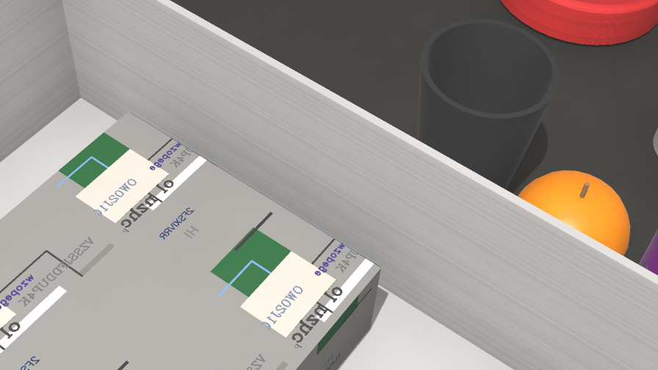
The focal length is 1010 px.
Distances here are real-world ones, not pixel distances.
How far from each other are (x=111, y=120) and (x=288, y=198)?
0.430 ft

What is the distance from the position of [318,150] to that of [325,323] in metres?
0.087

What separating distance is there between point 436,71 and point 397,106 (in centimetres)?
9.2

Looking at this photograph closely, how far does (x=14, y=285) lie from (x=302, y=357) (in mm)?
134

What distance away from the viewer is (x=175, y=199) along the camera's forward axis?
0.490 m

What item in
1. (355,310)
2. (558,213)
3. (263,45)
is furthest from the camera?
(263,45)

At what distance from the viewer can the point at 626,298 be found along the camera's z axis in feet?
1.386

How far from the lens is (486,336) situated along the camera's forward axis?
50.5 cm

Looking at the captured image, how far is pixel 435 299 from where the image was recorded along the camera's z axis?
1.679 ft

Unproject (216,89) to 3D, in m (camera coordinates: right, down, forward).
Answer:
(-0.057, -0.048, 0.510)

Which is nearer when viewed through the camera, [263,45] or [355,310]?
[355,310]

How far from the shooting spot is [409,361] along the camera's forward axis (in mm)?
509

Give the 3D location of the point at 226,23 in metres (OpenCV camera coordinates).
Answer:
(-0.067, -0.105, 0.657)

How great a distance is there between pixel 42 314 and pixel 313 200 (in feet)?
0.488

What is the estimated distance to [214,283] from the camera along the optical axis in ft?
1.515

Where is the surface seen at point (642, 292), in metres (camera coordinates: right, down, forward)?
(0.129, 0.044, 0.414)

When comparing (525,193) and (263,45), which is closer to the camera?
(525,193)

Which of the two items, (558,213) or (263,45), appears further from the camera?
(263,45)

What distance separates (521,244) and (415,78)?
0.218m

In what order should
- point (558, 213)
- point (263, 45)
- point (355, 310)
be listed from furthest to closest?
point (263, 45)
point (558, 213)
point (355, 310)

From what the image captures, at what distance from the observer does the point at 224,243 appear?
1.561ft

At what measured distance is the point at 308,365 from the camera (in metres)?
0.452

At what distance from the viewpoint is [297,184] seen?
1.708 feet
